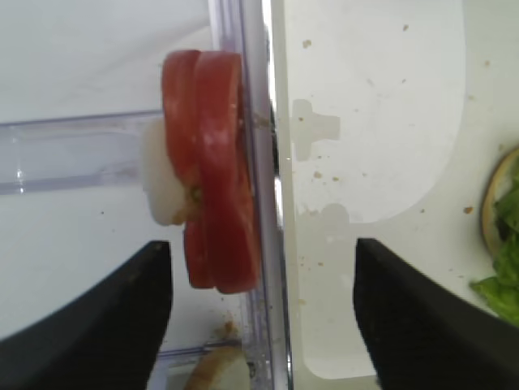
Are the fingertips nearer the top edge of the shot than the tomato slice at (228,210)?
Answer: no
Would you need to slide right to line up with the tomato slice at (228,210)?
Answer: no
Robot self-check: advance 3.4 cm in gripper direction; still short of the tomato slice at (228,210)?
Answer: no
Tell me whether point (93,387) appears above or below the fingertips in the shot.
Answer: below
